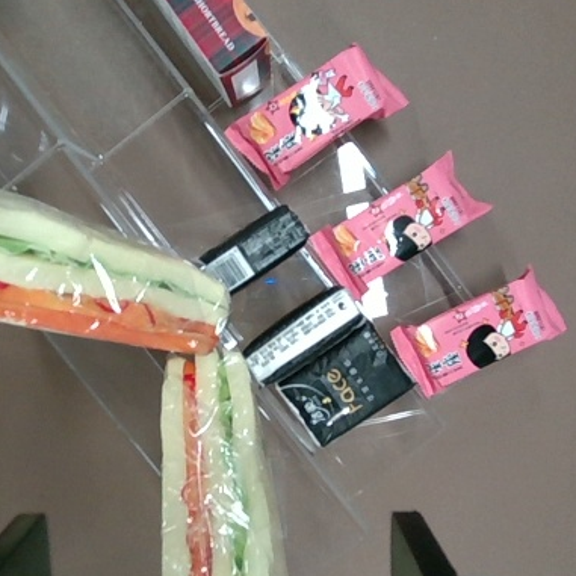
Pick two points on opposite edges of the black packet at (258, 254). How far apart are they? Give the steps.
Real span ≈ 2.7 cm
Edges: (243, 230), (268, 269)
Apparent span = √((268 − 243)² + (269 − 230)²) = 46 px
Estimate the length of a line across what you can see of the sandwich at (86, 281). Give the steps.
Real span ≈ 4.9 cm
Edges: (76, 334), (97, 229)
Apparent span = √((97 − 76)² + (334 − 229)²) = 107 px
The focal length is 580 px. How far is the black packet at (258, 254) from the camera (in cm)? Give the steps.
Depth = focal length × real span / apparent span = 580 × 2.7 / 46 = 34.0 cm
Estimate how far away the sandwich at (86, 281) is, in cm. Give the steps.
Depth = focal length × real span / apparent span = 580 × 4.9 / 107 = 26.6 cm
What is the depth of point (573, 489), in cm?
49.6
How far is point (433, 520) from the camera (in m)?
0.50
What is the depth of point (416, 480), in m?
0.49
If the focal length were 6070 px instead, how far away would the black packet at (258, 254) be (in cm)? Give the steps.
Depth = focal length × real span / apparent span = 6070 × 2.7 / 46 = 356.3 cm
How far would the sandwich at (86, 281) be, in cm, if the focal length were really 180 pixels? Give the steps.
Depth = focal length × real span / apparent span = 180 × 4.9 / 107 = 8.2 cm
